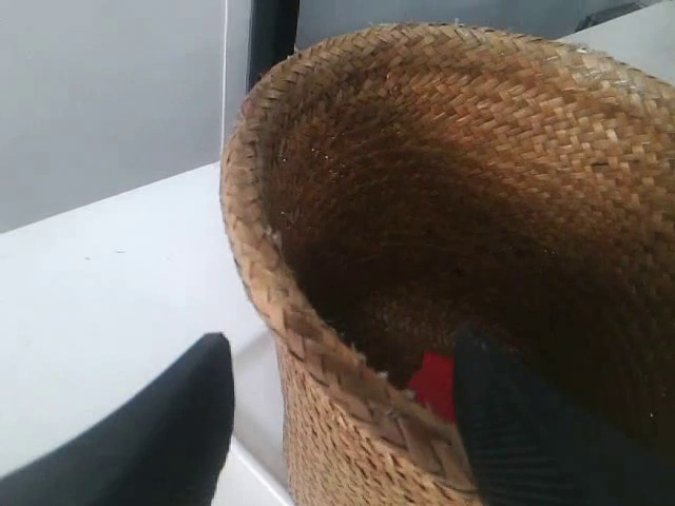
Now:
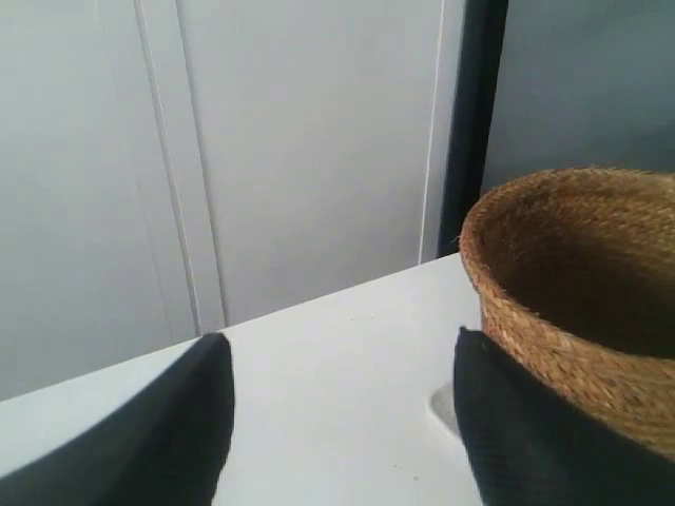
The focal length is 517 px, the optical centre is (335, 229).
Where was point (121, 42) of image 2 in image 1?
out of view
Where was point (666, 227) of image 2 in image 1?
[548, 127]
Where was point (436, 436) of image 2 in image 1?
hidden
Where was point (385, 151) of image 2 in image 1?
out of view
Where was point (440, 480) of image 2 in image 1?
out of view
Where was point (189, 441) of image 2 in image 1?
on the gripper
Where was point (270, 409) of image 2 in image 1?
out of view
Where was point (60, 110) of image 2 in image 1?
out of view
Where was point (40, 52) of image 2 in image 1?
out of view
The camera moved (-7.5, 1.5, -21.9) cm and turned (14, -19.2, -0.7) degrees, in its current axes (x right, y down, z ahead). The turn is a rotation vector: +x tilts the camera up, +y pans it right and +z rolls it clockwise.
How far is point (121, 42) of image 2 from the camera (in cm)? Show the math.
Same point in image 1: out of view, so can't triangulate
Estimated depth ≈ 62.2 cm
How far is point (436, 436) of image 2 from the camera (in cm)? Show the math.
Same point in image 1: hidden, so can't triangulate
Estimated depth ≈ 52.5 cm
